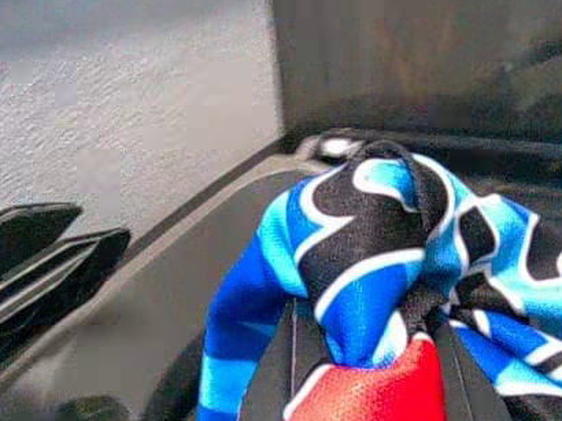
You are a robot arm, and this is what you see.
Prompt: How far away does the surface at [300, 246] sit from the point where this was shot? I need it in cm.
Response: 8.6

Prompt: Which of the two, the surface at [298, 114] or the surface at [444, 321], is further from the camera?
Response: surface at [298, 114]

Prompt: What distance separates the surface at [557, 406] from the camera? I need it in cm.
Response: 9.6

